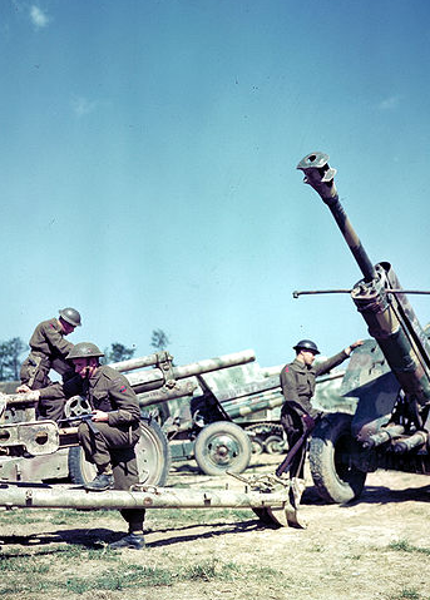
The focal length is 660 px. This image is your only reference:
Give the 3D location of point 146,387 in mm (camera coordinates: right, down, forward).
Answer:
(-993, 1271, 9558)

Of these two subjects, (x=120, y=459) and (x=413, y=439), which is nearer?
(x=120, y=459)

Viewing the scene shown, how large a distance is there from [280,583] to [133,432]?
177 centimetres

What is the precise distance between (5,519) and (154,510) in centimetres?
154

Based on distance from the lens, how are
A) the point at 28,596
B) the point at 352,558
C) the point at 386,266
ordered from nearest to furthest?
the point at 28,596
the point at 352,558
the point at 386,266

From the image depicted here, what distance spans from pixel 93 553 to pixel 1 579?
0.88m

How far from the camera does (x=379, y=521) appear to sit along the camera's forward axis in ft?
21.3

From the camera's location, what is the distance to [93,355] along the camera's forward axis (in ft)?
17.6

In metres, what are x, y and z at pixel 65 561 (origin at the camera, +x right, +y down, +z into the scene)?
(-1.08, 1.91, 4.79)

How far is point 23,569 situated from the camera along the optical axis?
4525 mm

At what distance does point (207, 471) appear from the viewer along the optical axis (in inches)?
430

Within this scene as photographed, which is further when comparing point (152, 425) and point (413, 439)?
point (152, 425)

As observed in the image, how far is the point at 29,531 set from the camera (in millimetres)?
6041

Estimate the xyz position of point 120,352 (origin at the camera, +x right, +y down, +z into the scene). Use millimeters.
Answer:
(-4746, 2679, 33567)

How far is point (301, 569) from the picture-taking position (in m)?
4.65

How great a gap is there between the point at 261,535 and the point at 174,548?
0.88 m

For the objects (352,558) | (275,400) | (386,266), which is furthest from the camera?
(275,400)

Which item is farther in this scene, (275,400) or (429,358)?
(275,400)

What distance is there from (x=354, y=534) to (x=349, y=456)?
5.24ft

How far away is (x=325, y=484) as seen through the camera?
7.20 metres

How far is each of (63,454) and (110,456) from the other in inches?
85.7

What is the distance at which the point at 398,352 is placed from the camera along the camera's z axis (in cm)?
670

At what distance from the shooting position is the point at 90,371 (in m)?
5.47
